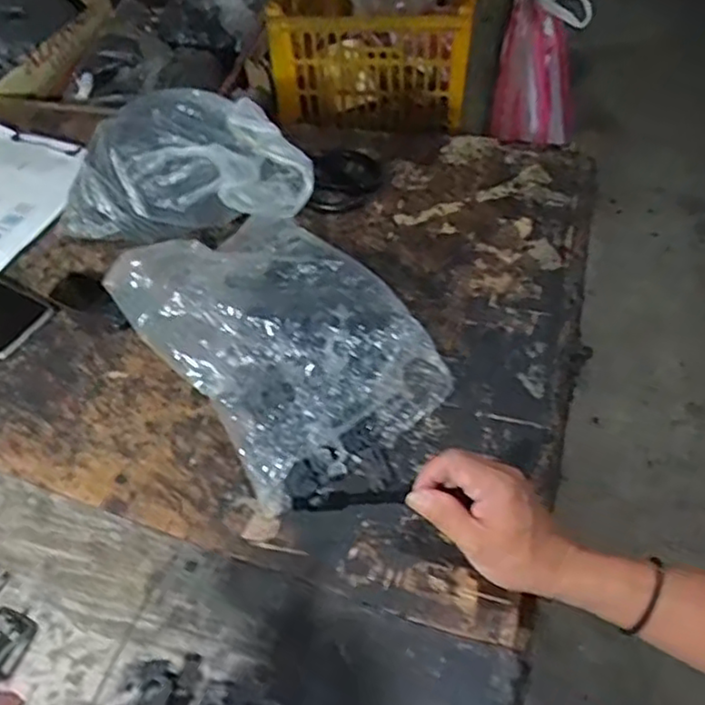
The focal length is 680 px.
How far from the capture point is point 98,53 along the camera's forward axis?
1.159 m

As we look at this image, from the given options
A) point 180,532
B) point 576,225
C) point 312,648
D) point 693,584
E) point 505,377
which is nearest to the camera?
point 693,584

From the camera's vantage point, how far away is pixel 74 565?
546mm

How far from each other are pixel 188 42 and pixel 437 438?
977mm

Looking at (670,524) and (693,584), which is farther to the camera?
(670,524)

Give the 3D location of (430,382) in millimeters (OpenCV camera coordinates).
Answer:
(71, 28, 619)

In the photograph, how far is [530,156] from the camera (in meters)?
0.794

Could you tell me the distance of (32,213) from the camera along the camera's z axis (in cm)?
83.5

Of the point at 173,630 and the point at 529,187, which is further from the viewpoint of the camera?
the point at 529,187

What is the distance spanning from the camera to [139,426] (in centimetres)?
62.9

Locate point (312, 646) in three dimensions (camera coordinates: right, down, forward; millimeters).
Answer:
(-29, 211, 486)

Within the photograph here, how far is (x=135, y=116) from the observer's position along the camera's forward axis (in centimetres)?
72.1

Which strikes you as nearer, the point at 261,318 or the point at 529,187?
the point at 261,318

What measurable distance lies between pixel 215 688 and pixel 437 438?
10.20 inches

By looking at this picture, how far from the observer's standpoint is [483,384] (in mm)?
614

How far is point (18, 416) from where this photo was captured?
64.7 centimetres

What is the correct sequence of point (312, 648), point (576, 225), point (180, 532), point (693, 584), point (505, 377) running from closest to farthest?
point (693, 584) < point (312, 648) < point (180, 532) < point (505, 377) < point (576, 225)

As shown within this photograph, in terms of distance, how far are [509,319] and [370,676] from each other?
34.6 cm

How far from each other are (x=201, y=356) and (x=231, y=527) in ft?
0.535

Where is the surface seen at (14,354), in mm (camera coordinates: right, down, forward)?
(-349, 2, 700)

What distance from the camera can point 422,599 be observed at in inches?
19.69

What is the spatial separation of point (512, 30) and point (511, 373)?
0.475m

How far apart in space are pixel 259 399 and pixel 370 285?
0.151m
